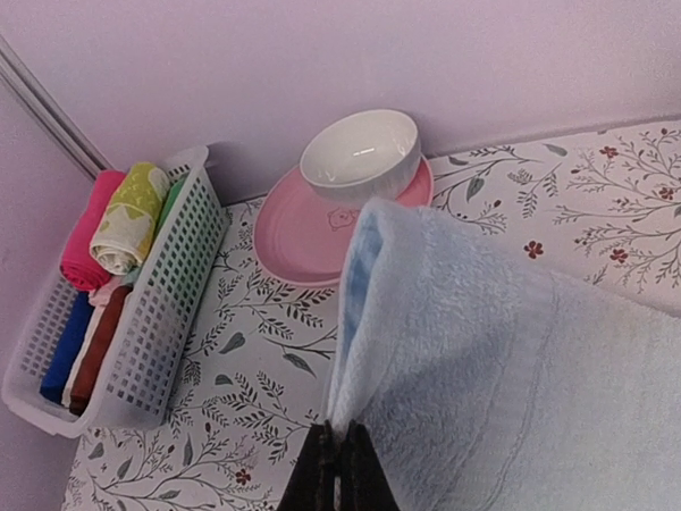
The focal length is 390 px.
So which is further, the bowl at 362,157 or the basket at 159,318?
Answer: The bowl.
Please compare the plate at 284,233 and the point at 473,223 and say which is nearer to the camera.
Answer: The point at 473,223.
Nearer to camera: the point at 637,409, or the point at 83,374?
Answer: The point at 637,409.
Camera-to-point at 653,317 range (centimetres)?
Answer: 22.0 centimetres.
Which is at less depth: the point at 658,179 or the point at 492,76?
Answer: The point at 658,179.
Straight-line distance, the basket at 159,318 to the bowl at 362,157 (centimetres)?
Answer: 26.3 centimetres.
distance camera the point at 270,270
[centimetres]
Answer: 36.7 centimetres.
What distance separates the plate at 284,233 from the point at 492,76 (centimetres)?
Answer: 27.6 centimetres.
